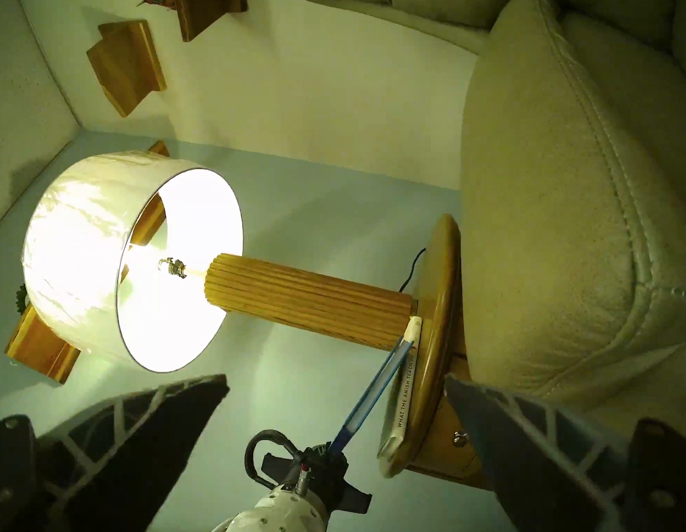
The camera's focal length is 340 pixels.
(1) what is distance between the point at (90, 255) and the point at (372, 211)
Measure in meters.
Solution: 0.986 meters
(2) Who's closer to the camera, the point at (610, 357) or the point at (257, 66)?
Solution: The point at (610, 357)
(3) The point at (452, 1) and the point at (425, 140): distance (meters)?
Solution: 0.844 meters
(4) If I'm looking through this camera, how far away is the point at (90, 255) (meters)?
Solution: 0.510 meters
